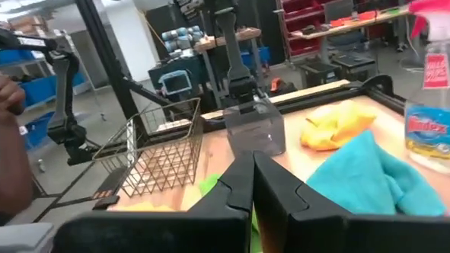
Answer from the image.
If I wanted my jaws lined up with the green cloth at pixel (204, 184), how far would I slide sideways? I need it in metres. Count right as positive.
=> -0.055
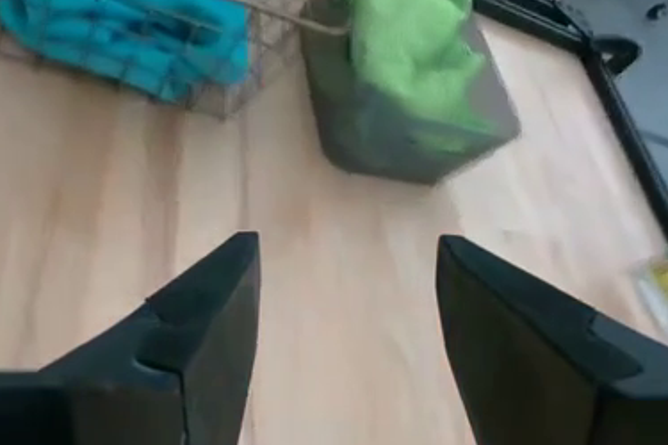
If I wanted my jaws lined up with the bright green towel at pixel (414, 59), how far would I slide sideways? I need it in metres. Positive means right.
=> 0.075
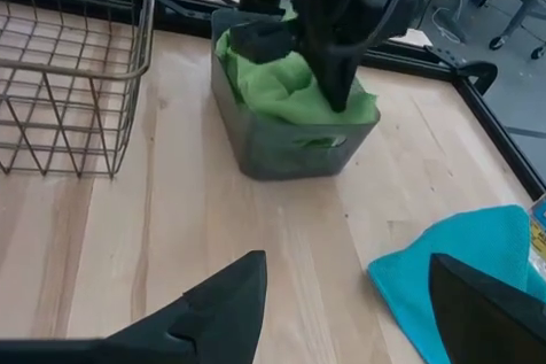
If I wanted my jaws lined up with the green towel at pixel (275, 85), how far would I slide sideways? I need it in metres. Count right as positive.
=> -0.046
